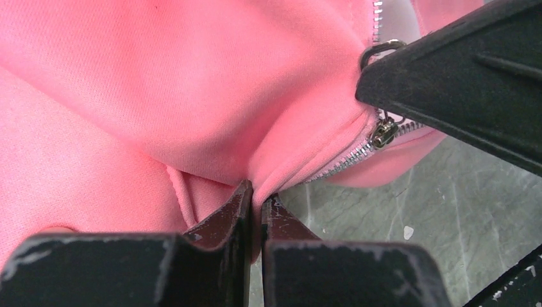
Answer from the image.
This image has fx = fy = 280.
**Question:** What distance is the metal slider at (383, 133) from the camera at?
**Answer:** 10.9 centimeters

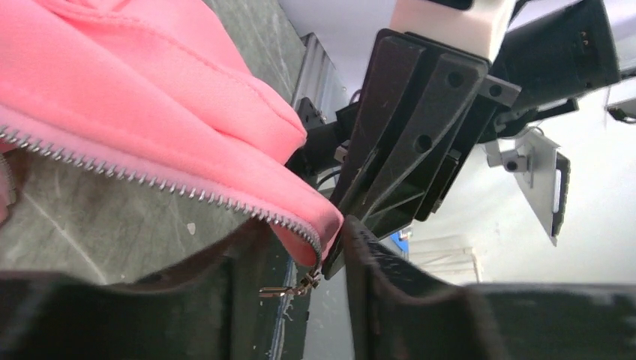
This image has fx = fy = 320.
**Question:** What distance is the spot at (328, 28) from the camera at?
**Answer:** 62.7 centimeters

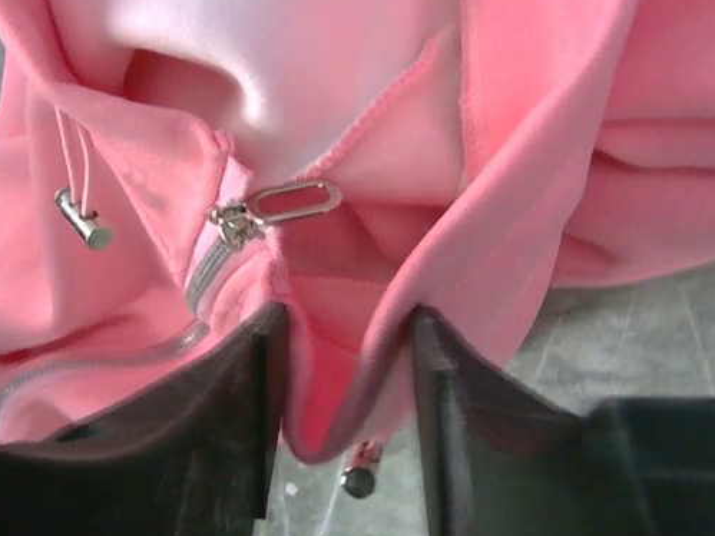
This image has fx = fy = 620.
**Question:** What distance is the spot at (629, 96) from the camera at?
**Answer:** 15.4 centimeters

